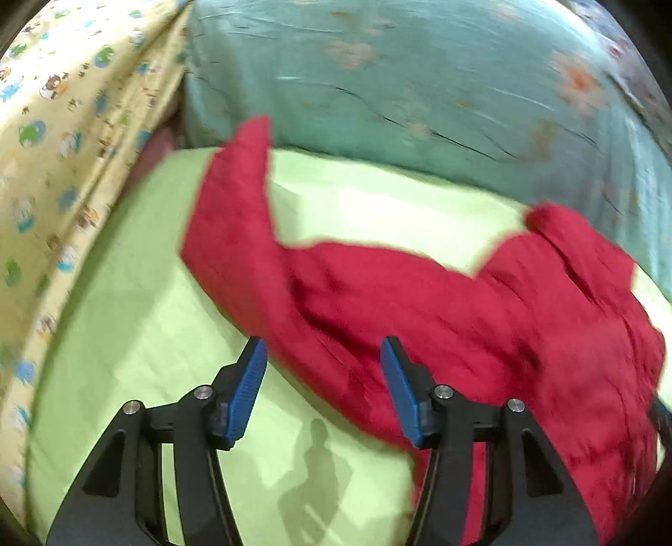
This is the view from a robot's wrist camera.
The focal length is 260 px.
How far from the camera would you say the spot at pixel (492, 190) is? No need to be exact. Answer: 29 centimetres
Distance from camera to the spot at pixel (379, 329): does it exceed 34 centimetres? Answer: No
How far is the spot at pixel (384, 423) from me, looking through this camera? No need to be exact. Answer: 13 centimetres
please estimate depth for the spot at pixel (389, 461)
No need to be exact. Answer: 15 centimetres
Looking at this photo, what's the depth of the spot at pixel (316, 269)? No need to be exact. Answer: 20 centimetres
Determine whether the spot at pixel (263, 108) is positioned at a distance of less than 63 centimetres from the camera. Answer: Yes
